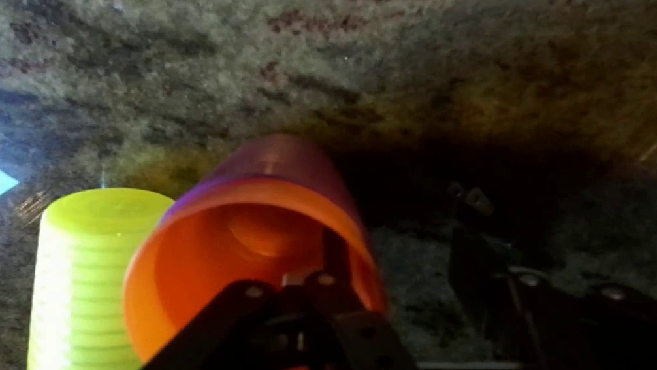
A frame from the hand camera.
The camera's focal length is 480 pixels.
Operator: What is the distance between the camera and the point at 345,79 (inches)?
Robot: 8.4 in
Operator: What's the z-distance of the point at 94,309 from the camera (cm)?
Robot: 18.2 cm
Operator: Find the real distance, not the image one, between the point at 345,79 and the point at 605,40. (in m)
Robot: 0.110 m
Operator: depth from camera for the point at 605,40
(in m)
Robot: 0.210 m
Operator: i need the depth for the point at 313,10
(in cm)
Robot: 20.3 cm
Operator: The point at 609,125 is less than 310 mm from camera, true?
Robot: yes
